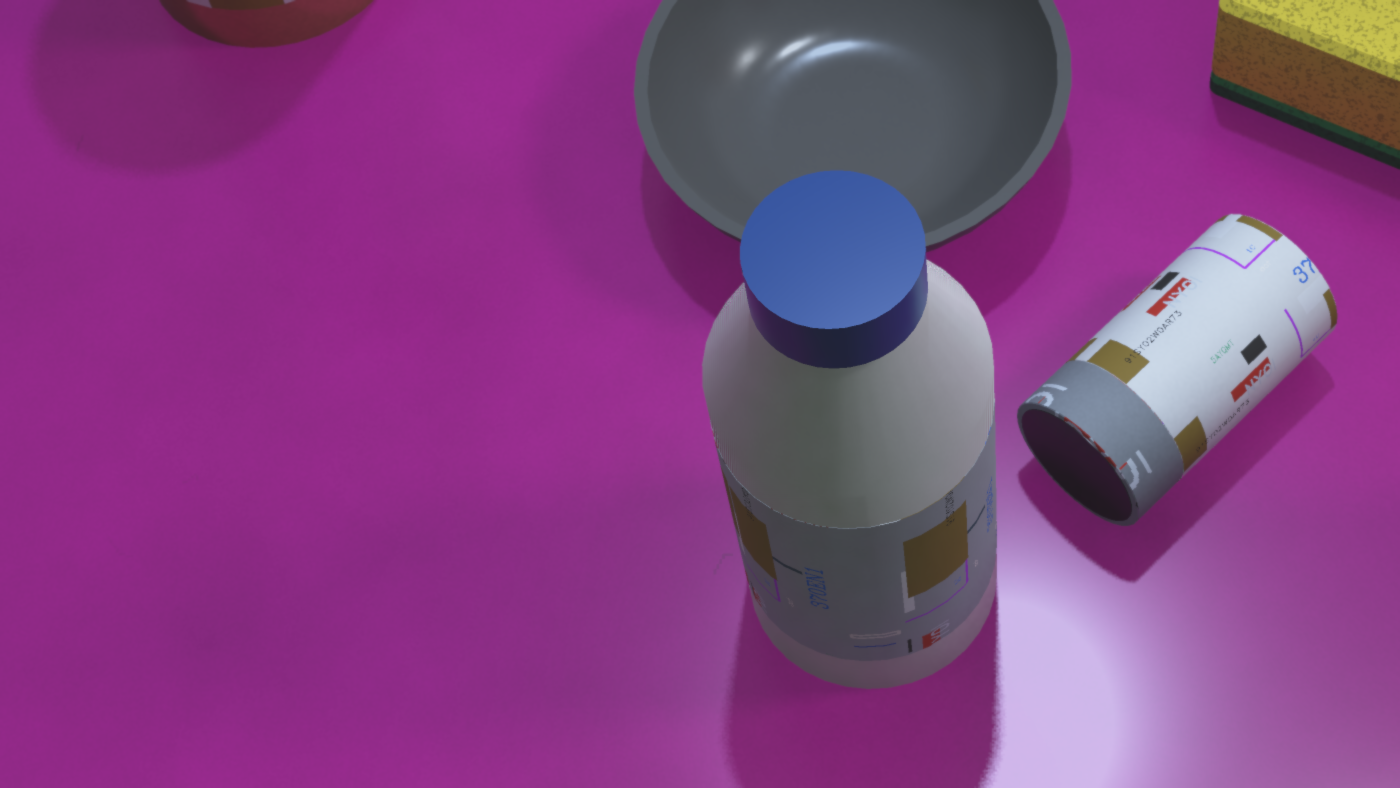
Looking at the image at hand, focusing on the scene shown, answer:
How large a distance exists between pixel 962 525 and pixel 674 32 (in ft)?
0.52

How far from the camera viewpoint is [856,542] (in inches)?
17.04

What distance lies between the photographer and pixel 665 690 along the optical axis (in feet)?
1.64

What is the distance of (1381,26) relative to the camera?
20.33 inches

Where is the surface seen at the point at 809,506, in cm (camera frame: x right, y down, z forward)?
(1.9, 1.9, 42.3)

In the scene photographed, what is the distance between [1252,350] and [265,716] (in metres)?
0.21

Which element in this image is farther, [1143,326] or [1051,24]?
[1051,24]

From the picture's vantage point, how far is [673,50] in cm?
55.1

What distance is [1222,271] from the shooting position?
1.619 ft

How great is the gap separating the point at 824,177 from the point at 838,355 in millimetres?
30

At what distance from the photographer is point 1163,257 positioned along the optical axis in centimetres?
53.4

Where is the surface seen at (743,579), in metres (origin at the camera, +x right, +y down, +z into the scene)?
(0.009, 0.039, 0.509)

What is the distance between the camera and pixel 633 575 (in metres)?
0.51

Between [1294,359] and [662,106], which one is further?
[662,106]

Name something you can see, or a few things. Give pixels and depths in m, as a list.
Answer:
- bowl (853,101): 0.558 m

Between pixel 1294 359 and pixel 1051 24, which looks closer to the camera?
pixel 1294 359

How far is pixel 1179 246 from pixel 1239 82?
40mm

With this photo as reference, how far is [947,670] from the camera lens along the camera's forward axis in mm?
494
